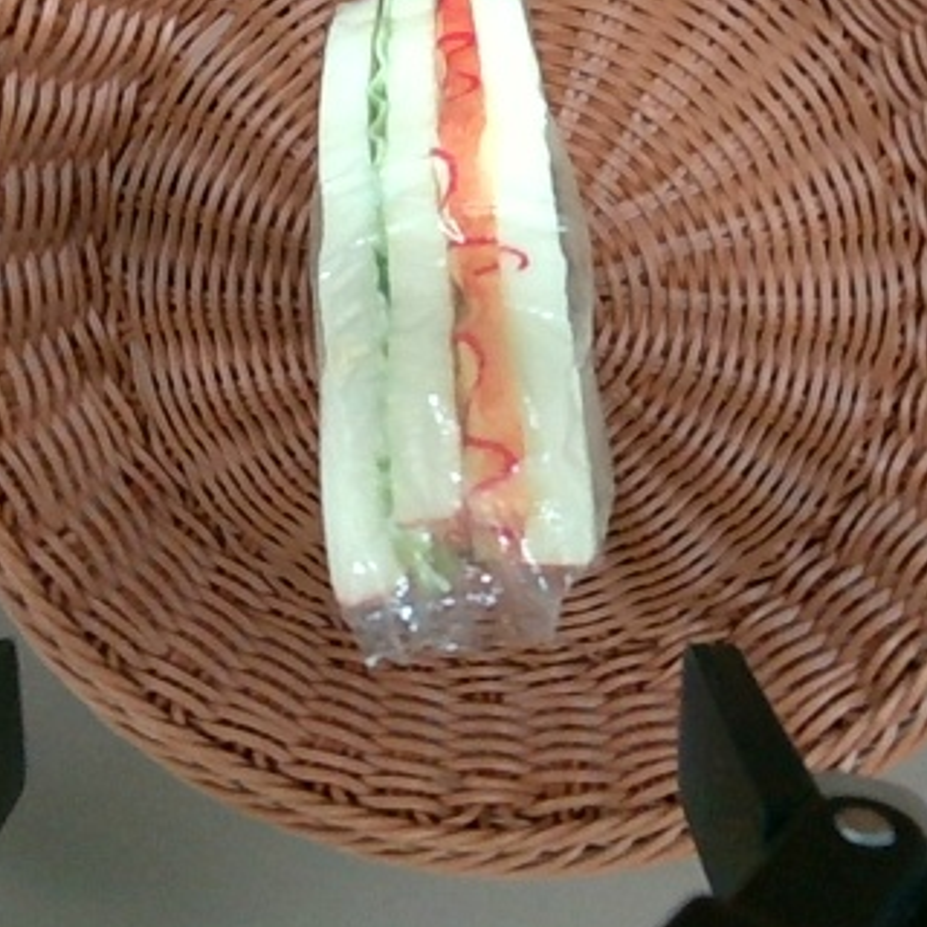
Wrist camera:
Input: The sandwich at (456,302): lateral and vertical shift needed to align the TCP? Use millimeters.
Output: 15 mm right and 44 mm up
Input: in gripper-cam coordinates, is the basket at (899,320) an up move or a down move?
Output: up
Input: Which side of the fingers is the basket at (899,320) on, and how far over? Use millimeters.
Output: 133 mm right
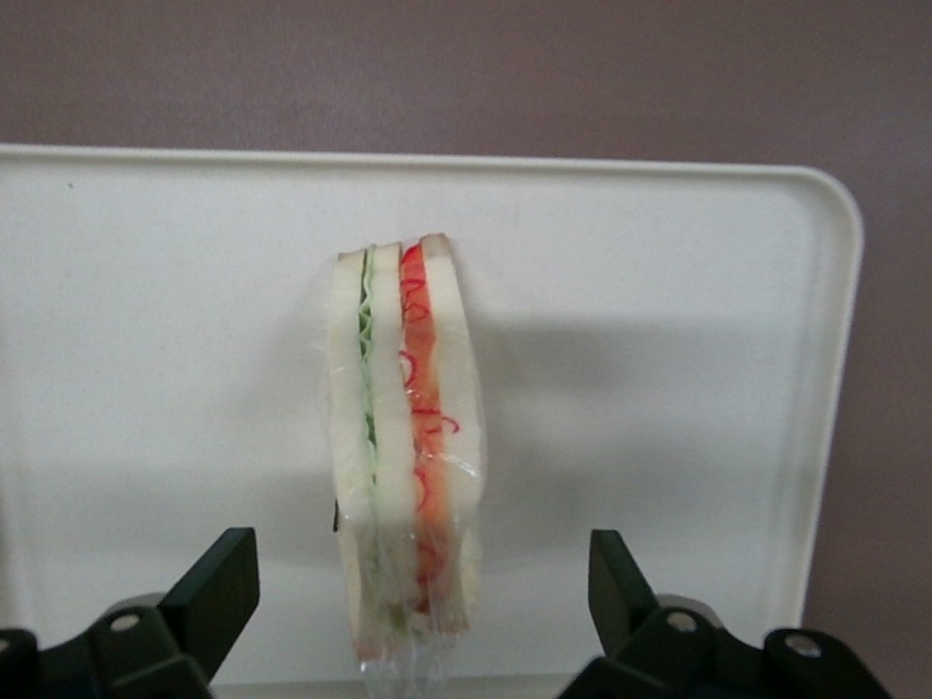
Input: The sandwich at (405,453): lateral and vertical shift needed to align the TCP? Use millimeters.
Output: 8 mm left and 19 mm up
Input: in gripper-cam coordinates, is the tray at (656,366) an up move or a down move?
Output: up
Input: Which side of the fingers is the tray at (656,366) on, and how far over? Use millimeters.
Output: 96 mm right
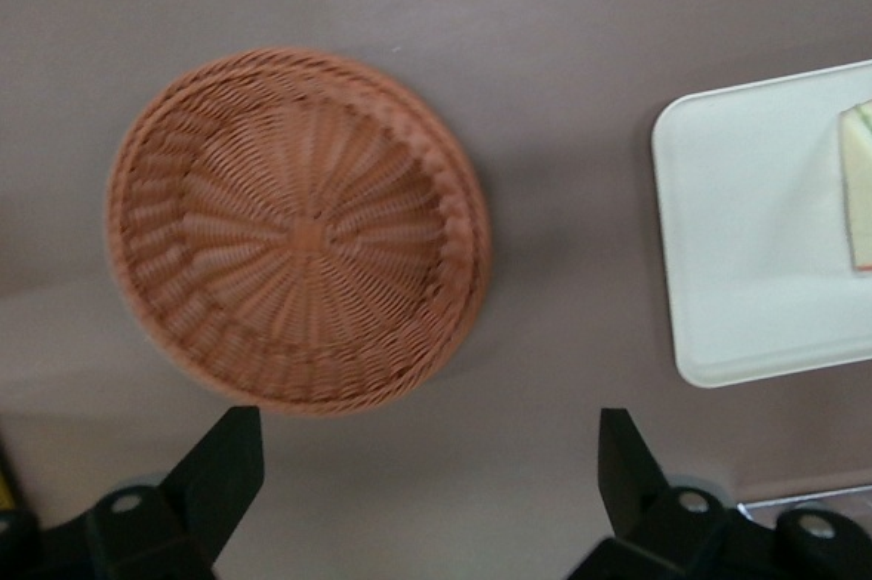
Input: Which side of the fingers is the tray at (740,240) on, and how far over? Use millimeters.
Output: 242 mm right
